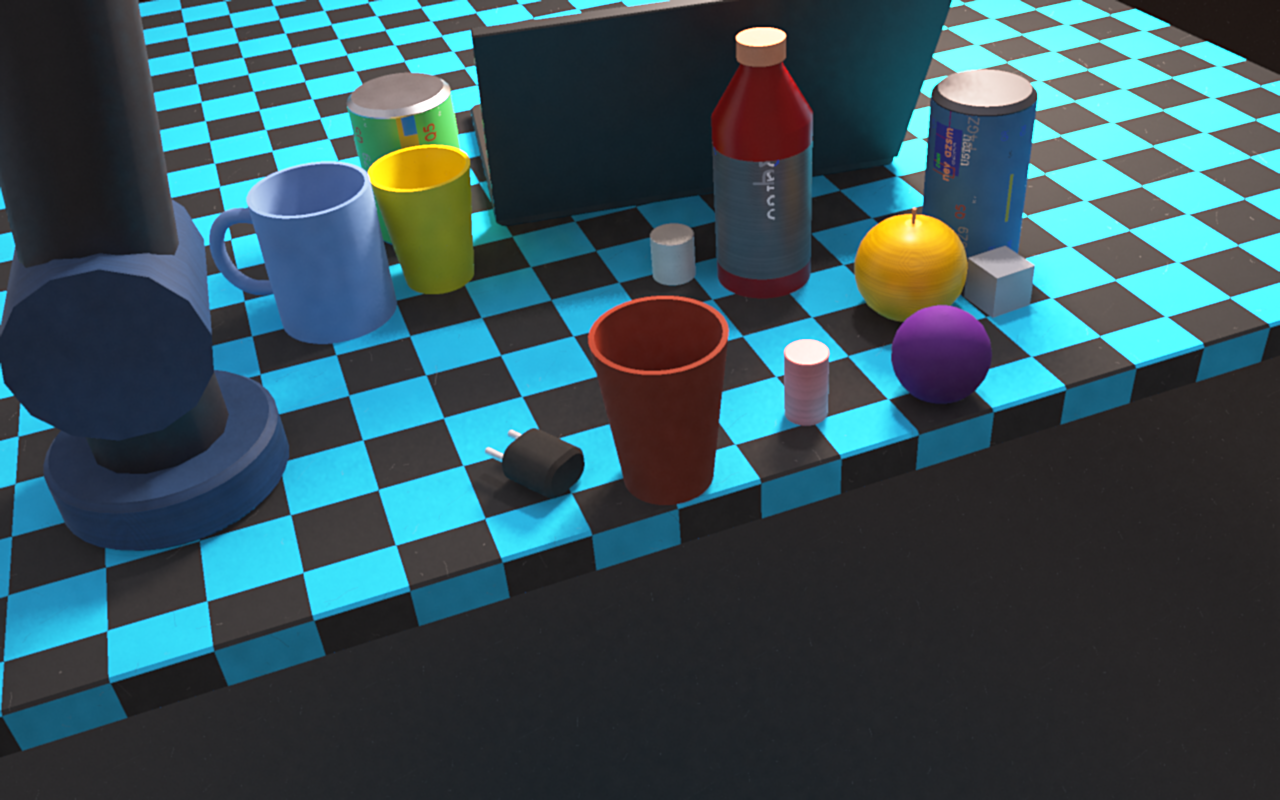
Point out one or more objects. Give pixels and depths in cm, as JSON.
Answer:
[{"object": "ball", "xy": [941, 354], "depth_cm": 68.6}, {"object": "plug", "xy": [541, 462], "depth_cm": 66.8}]

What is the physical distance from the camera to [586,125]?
850mm

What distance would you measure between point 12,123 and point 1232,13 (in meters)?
3.536

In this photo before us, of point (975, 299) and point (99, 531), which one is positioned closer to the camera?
point (99, 531)

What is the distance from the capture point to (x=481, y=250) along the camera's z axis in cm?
90.8

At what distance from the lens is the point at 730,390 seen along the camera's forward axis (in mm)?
748

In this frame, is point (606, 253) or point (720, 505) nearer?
point (720, 505)

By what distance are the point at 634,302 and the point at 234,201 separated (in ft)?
1.598

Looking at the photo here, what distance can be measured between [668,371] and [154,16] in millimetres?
1053

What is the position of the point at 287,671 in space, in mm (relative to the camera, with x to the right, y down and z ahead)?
(-489, 377, 1710)

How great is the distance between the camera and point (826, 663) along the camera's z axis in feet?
5.424

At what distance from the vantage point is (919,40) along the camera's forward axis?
84.5cm

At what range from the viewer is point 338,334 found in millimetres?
818

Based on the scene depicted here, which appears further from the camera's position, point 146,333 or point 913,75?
point 913,75

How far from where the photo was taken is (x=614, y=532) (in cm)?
66.2

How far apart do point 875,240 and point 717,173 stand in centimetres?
11.1

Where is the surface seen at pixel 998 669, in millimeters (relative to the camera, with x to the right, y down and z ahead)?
(473, 355, 1625)

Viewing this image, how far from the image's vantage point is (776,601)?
175.0 centimetres
